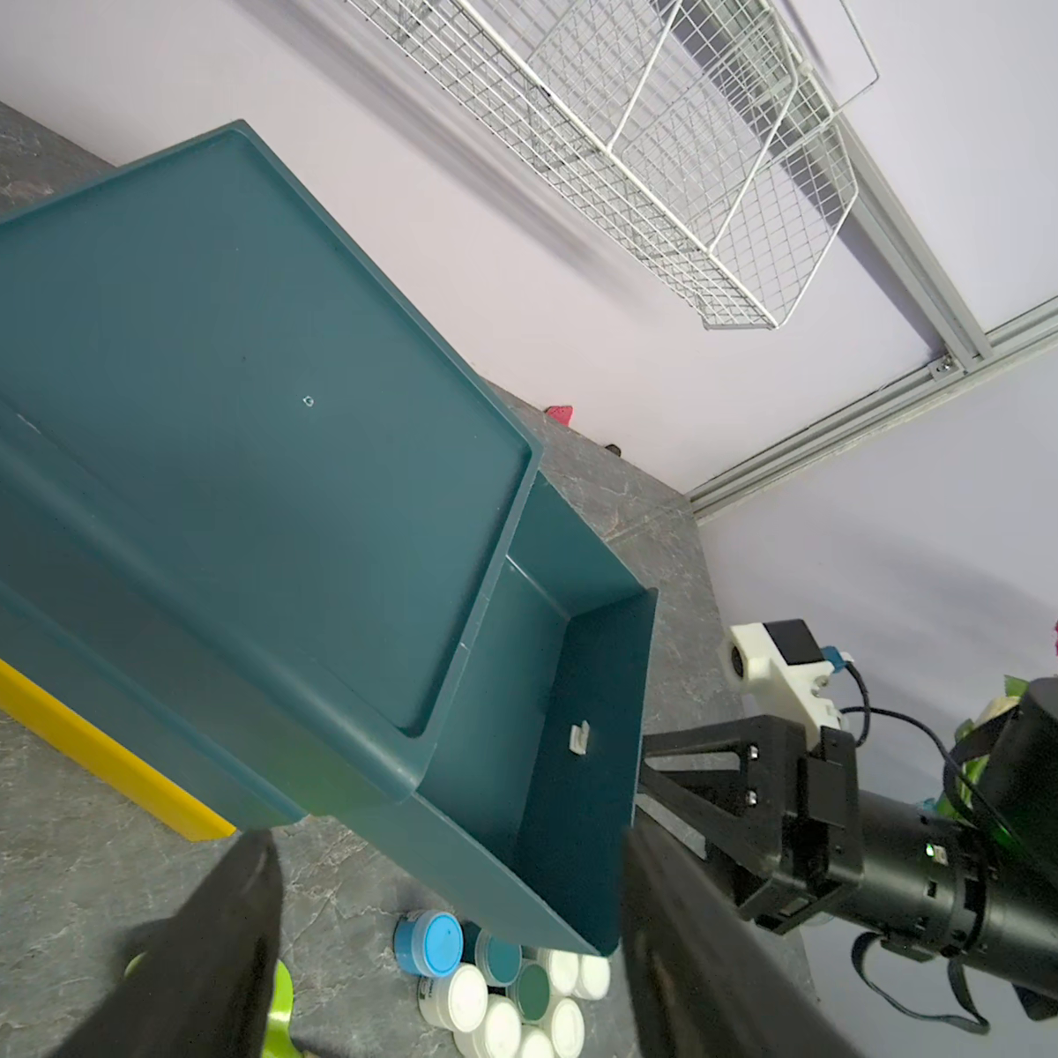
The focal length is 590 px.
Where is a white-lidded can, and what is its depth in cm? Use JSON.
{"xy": [450, 997], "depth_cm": 37.1}
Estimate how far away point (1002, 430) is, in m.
0.706
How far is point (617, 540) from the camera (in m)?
0.775
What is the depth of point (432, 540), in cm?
24.4
